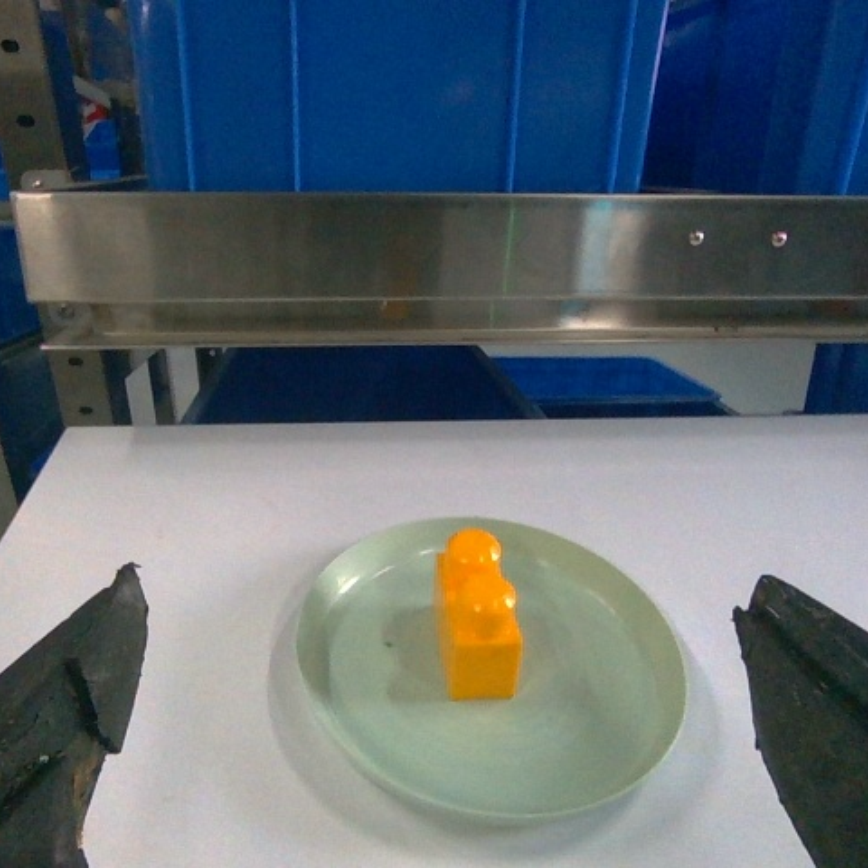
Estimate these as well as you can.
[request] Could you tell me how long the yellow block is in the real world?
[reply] 77 mm
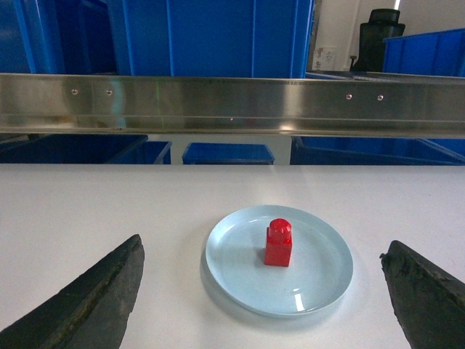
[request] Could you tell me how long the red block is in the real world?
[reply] 60 mm
